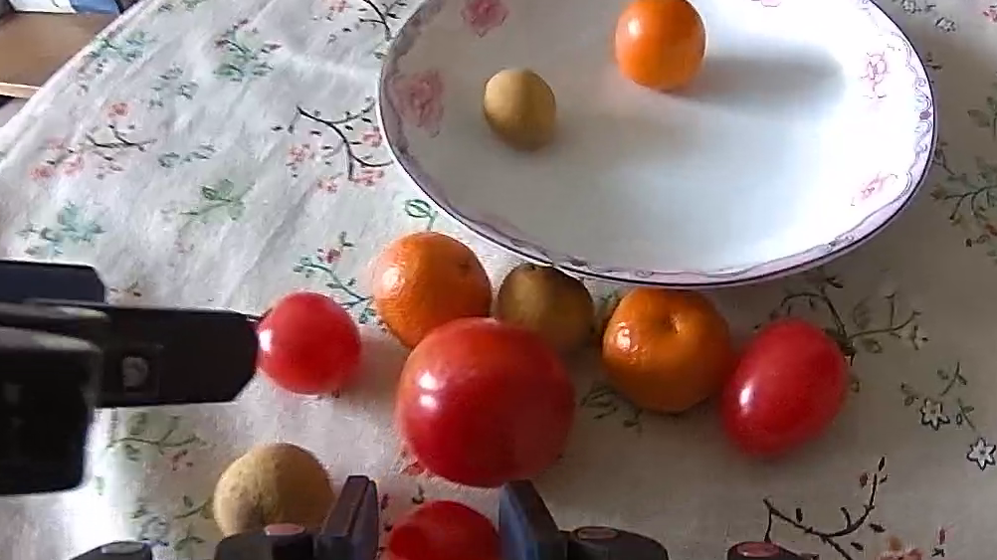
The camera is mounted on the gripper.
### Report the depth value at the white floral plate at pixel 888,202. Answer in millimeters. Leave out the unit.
171

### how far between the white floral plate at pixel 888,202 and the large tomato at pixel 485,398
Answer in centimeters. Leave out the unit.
12

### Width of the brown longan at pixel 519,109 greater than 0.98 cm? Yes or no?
Yes.

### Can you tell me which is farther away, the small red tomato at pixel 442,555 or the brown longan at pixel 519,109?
brown longan

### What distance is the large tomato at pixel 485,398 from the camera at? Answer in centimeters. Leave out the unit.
16

